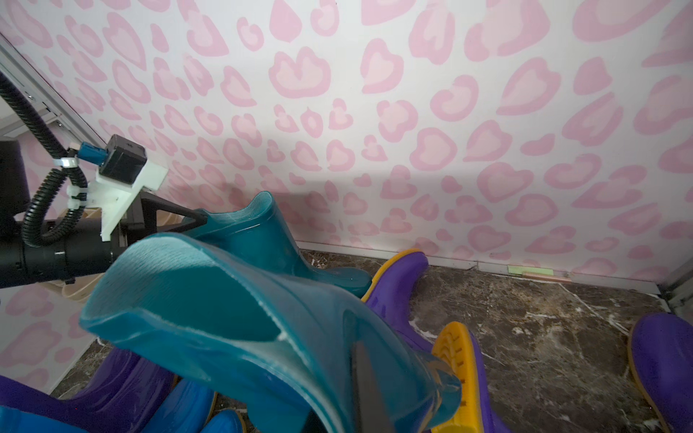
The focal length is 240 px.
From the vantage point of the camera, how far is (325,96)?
375 millimetres

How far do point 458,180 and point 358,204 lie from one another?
0.641 feet

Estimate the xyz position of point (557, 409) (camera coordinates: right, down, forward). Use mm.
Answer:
(302, 253, 341)

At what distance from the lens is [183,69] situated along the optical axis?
0.412 meters

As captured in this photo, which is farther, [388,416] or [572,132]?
[572,132]

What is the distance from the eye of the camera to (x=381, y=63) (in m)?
0.322

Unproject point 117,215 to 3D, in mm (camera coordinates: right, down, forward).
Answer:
(-223, -2, 238)

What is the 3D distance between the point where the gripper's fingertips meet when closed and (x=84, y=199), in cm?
29.6

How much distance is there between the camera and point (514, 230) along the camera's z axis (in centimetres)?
44.2

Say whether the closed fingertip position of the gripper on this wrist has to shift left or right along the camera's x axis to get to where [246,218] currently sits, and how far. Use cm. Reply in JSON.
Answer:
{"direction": "left", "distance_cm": 13.6}

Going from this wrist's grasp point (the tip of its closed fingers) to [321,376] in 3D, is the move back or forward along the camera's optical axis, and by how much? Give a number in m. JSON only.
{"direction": "back", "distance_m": 0.029}

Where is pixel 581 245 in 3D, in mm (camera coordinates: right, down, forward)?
(418, 46, 423)

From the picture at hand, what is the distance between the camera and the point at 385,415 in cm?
6.1

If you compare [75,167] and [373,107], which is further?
[373,107]

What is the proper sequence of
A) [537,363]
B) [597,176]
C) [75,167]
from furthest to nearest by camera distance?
[537,363] > [597,176] > [75,167]

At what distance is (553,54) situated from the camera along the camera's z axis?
0.869 ft

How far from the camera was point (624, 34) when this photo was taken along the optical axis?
0.786ft

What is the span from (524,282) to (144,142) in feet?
2.860

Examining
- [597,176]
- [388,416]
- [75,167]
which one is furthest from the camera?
[597,176]

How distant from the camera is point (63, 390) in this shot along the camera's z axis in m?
0.515

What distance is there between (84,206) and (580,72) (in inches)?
21.22

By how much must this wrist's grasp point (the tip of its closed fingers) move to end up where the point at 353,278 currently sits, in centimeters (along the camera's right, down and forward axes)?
(1.9, 6.4, 39.1)

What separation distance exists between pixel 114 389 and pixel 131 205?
0.407 m

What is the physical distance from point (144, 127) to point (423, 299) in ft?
2.272

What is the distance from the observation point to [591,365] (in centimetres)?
36.3

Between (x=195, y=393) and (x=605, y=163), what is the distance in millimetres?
708

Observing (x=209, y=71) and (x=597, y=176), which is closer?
(x=597, y=176)
